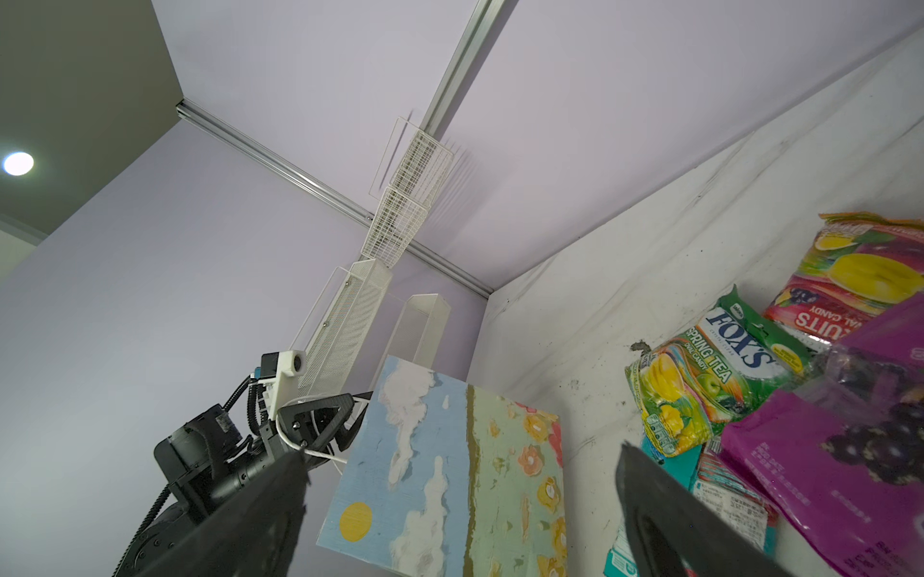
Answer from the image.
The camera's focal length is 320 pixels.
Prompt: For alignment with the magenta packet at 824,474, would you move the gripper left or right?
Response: right

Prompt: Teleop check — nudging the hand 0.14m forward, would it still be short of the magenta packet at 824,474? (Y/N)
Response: N

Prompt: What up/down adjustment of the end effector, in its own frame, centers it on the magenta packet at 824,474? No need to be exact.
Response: 0.09m down

